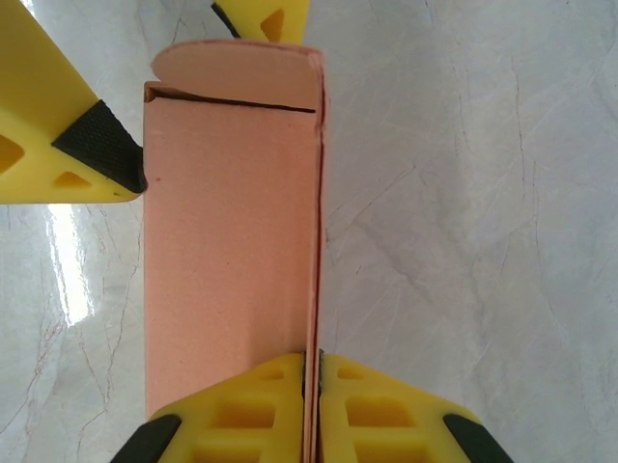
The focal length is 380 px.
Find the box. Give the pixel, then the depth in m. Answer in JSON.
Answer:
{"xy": [227, 242], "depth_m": 0.084}

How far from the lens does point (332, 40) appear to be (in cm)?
17.8

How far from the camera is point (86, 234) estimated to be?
0.178 m

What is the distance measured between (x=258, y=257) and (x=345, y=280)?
0.392ft

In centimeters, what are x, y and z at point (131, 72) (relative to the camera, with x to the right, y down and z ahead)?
(-7.8, -7.2, 16.9)

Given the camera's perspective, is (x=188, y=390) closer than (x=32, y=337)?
Yes

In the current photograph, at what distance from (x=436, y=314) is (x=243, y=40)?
0.184 metres

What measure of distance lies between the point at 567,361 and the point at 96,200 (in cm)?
26.4

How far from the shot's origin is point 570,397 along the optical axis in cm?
23.1

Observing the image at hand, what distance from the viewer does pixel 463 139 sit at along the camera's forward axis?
0.194 meters

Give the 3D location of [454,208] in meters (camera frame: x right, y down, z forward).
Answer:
(0.079, -0.013, 0.200)

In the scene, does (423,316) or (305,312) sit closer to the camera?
(305,312)

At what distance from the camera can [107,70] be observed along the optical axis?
0.168 meters

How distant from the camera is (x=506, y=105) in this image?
19.5 centimetres

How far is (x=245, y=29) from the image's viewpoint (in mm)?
68

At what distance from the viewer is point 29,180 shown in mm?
72

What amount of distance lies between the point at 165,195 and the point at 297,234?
30 millimetres

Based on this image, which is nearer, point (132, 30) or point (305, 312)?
point (305, 312)
